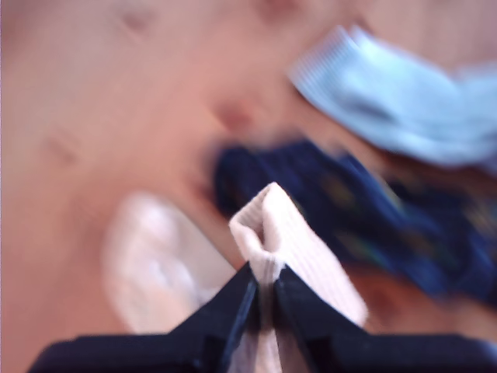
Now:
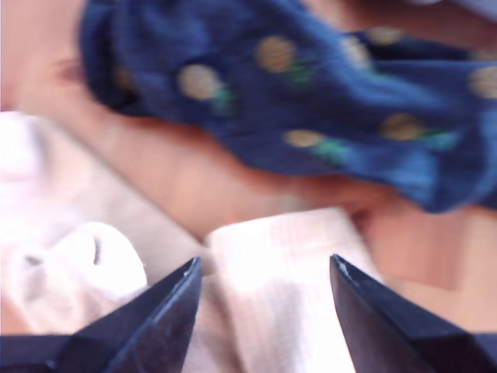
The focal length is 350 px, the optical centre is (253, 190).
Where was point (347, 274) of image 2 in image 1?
on the gripper
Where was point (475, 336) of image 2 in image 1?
on the gripper
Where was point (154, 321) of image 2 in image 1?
on the gripper
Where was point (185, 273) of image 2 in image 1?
on the gripper
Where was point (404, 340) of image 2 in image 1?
on the gripper
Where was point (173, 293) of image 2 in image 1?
on the gripper
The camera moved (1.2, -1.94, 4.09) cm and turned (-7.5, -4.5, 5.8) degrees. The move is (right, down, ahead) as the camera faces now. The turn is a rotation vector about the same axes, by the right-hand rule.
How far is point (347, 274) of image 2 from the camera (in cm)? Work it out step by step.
Same point in image 1: it moves with the camera, so can't triangulate
Estimated depth ≈ 11.3 cm
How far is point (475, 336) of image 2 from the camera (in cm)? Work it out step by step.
Same point in image 1: it moves with the camera, so can't triangulate
Estimated depth ≈ 5.7 cm
